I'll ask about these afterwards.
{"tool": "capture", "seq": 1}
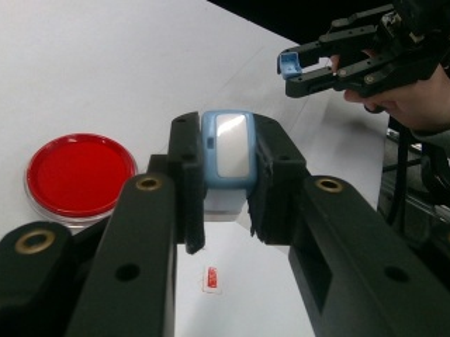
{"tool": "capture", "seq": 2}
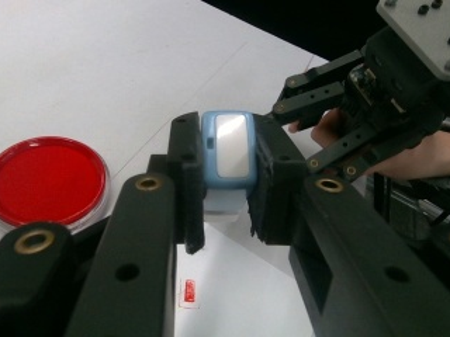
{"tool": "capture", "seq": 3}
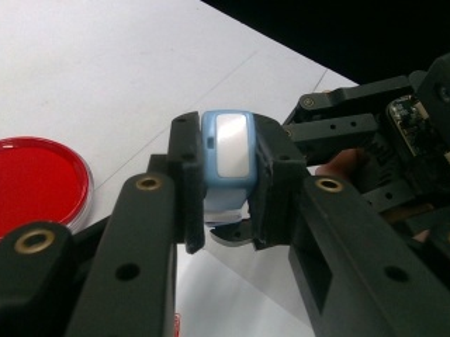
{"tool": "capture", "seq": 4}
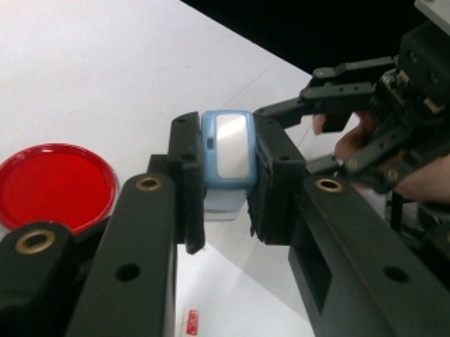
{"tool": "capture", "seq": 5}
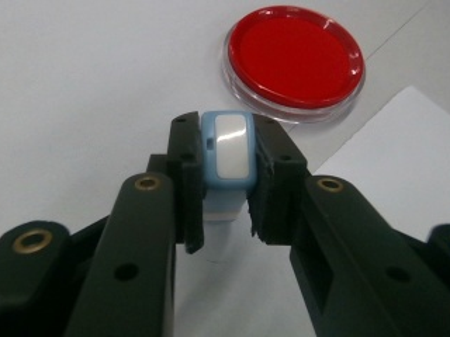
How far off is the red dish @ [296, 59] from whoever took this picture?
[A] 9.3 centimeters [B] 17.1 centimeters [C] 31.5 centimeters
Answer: B
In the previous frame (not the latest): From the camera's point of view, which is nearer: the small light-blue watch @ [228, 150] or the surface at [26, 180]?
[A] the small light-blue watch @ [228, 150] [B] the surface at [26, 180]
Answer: A
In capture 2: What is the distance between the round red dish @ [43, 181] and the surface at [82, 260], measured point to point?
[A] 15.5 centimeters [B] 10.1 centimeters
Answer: A
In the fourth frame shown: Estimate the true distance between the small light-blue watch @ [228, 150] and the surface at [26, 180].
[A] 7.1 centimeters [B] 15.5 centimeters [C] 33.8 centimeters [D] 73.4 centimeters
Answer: B
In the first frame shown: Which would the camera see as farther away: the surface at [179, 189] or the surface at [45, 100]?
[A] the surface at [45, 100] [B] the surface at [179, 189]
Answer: A
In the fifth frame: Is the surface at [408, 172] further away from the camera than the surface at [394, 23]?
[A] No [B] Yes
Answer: A
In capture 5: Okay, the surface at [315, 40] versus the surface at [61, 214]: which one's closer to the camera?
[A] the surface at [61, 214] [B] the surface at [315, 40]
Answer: A
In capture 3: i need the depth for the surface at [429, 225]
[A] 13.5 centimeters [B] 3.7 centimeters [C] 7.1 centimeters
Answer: A
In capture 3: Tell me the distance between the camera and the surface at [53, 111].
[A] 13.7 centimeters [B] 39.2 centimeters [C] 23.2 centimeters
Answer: C
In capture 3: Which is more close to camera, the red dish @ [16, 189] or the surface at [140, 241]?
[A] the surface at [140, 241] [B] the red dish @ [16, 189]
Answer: A
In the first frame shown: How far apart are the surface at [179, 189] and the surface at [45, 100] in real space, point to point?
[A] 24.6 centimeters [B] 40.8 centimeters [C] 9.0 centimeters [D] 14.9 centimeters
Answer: A
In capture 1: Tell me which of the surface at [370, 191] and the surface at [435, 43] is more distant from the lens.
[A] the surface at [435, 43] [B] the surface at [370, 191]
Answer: B
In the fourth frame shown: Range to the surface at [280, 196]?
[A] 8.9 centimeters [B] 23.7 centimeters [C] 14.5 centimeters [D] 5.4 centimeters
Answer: A
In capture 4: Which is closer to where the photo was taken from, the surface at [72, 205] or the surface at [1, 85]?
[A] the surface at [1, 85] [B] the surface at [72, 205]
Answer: B
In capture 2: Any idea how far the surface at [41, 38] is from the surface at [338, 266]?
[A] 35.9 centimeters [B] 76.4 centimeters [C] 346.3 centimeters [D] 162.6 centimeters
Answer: A
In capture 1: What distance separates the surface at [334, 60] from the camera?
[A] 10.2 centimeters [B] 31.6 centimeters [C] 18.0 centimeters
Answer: B
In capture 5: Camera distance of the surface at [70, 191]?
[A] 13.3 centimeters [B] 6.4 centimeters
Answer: A
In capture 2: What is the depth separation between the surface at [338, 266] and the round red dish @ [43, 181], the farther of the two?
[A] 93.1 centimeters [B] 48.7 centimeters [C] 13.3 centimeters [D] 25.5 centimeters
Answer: C
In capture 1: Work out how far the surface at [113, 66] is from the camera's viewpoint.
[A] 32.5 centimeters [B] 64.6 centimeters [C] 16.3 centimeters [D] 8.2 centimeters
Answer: A
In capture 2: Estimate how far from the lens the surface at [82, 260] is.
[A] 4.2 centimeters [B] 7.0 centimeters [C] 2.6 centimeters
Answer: B
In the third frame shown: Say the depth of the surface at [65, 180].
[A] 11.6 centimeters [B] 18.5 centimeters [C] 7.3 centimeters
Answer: B
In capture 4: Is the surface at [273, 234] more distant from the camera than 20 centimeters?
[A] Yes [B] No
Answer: B
